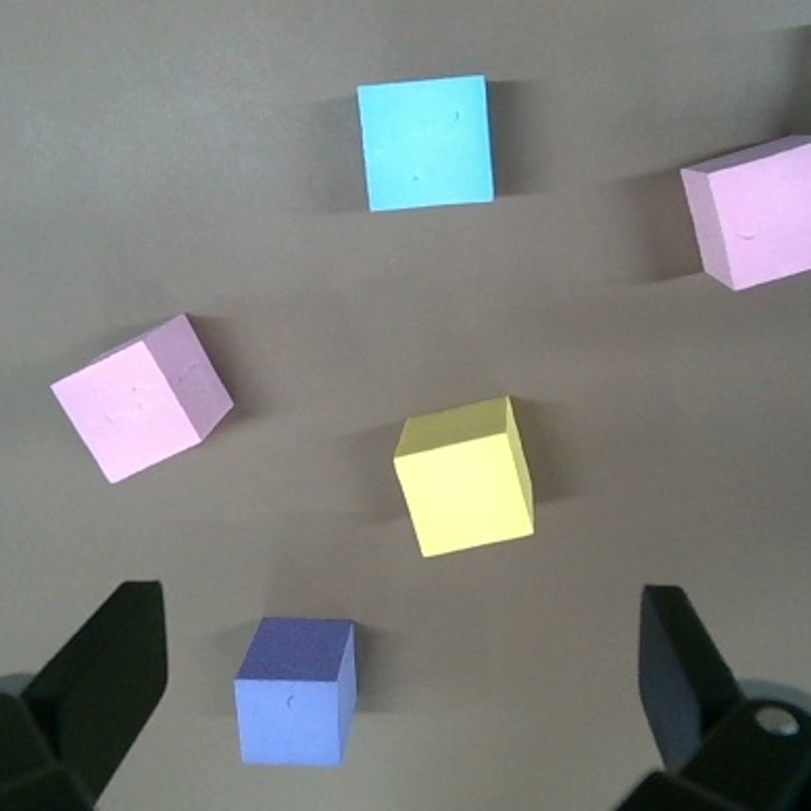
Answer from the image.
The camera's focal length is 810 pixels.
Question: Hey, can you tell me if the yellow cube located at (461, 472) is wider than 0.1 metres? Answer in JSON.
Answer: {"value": false}

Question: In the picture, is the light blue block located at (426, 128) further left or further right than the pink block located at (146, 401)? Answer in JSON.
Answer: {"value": "right"}

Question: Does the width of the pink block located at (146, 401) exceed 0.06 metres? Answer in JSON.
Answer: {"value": true}

